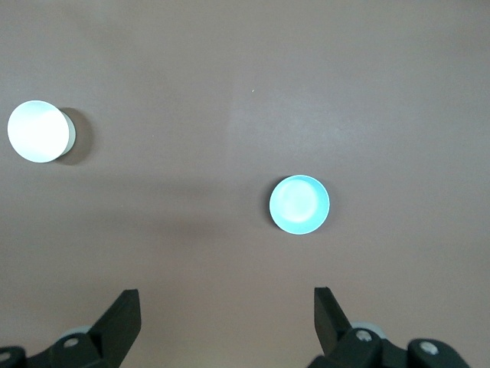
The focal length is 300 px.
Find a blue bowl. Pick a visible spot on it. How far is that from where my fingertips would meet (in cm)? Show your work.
Where the fingertips would meet: at (227, 293), depth: about 16.4 cm
Blue bowl: at (300, 201), depth: about 62.5 cm
Ahead = object depth - fingertip depth = 62.5 - 16.4 = 46.1 cm
Right of the fingertips: about 12.3 cm
Down from the fingertips: about -2.6 cm
Distance = sqrt(ahead^2 + right^2 + down^2) = sqrt(46.1^2 + 12.3^2 + (-2.6)^2) = 47.8 cm
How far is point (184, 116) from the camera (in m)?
0.614
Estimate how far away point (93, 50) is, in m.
0.602
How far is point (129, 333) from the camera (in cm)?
13.7
